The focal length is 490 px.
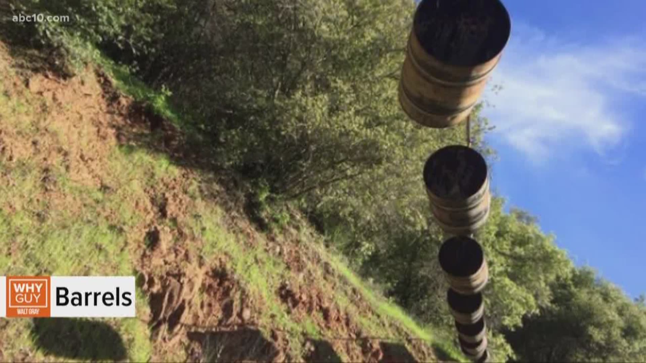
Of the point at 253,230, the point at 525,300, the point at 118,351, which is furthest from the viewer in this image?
the point at 525,300

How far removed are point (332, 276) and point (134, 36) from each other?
644 centimetres

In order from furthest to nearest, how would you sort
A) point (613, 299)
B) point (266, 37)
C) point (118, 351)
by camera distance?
point (613, 299) → point (266, 37) → point (118, 351)

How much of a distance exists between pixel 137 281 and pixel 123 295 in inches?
11.3

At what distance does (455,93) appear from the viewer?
4.35m

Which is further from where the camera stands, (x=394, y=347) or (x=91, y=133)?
(x=394, y=347)

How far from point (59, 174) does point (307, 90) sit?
549 cm

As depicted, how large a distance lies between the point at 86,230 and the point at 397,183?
6.58 m

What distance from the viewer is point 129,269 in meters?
6.32

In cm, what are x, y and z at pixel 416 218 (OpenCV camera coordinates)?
(242, 97, 1273)

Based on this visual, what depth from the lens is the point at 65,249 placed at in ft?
19.1

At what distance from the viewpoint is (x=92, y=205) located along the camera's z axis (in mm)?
6574

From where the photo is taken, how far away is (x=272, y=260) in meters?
9.04

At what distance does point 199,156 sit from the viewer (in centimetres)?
969

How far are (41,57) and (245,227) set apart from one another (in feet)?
14.1

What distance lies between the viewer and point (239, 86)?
36.7 feet

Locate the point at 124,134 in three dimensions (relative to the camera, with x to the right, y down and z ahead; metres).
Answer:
(-3.29, -0.78, 8.17)

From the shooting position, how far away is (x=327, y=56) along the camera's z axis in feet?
36.0

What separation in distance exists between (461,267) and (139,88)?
6955 millimetres

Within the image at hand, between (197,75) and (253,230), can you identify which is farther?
(197,75)

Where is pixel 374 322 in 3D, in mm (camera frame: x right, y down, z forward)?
(1127, 3053, 10672)

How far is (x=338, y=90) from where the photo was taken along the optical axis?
10.6m

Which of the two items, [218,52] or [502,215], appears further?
[502,215]
